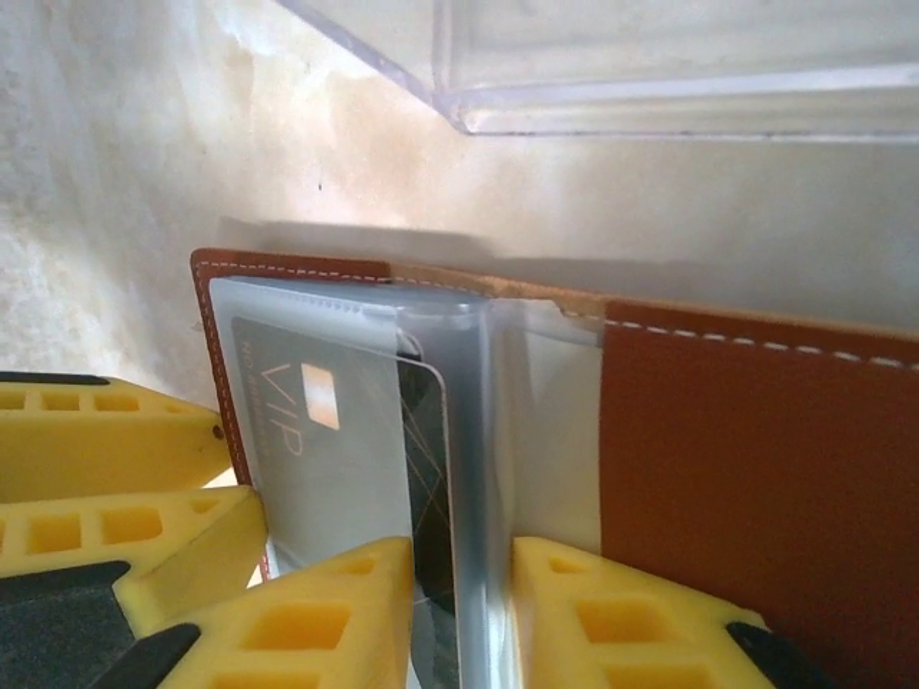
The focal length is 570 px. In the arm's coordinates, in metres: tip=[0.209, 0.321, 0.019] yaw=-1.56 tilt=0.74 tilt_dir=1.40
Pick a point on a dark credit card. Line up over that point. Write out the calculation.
Dark credit card: at (428, 475)
Where the gripper would land: (463, 563)
Offset right in the picture ≈ -0.004 m
Offset up in the picture ≈ 0.018 m
Picture right, in the arm's axes = (cos(yaw), sin(yaw)) = (cos(-1.56), sin(-1.56)) = (0.011, -1.000)
Picture up, in the arm's axes = (-sin(yaw), cos(yaw)) = (1.000, 0.011)
Move = offset right × picture right + offset up × picture up = -0.004 × (0.011, -1.000) + 0.018 × (1.000, 0.011) = (0.018, 0.004) m
Target = tip + move = (0.209, 0.321) + (0.018, 0.004) = (0.227, 0.325) m
Distance to move = √(0.018² + 0.004²) = 0.018 m
Lined up to begin with (within 0.02 m)? 0.018 < 0.02, so yes
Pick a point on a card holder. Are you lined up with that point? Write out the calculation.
Card holder: at (747, 475)
Where the gripper would land: (463, 563)
Offset right in the picture ≈ 0.037 m
Offset up in the picture ≈ 0.030 m
Picture right, in the arm's axes = (cos(yaw), sin(yaw)) = (cos(-1.56), sin(-1.56)) = (0.011, -1.000)
Picture up, in the arm's axes = (-sin(yaw), cos(yaw)) = (1.000, 0.011)
Move = offset right × picture right + offset up × picture up = 0.037 × (0.011, -1.000) + 0.030 × (1.000, 0.011) = (0.030, -0.037) m
Target = tip + move = (0.209, 0.321) + (0.030, -0.037) = (0.239, 0.284) m
Distance to move = √(0.030² + (-0.037)²) = 0.048 m
Lined up (within 0.02 m)? 0.048 ≥ 0.02, so no
